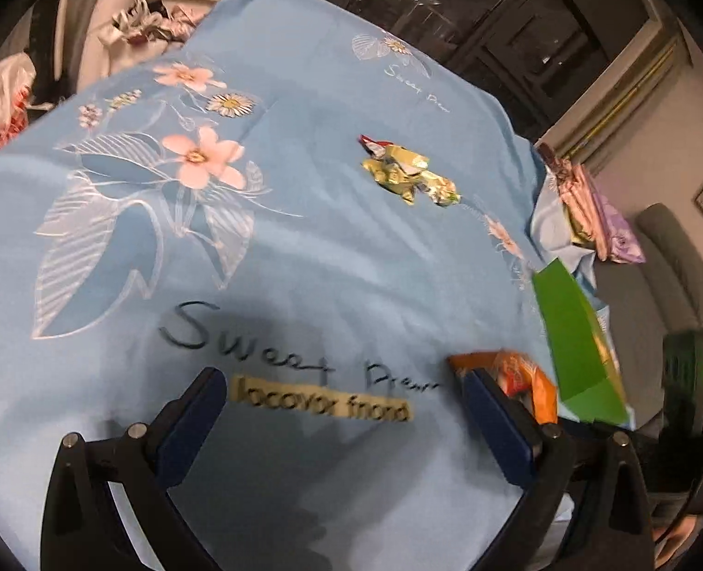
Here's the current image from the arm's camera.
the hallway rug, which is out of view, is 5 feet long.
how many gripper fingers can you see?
there are two gripper fingers.
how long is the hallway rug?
the hallway rug is 5 feet long.
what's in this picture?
a blue sheet with flowers and writing printed on it, with a shiny gold wrapper, an orange packet and a green box on or beside it, seen past a robot gripper.
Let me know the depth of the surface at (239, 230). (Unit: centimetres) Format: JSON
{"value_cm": 17.2}
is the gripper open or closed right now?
the gripper is open.
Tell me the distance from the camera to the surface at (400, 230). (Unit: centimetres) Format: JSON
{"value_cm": 28.0}
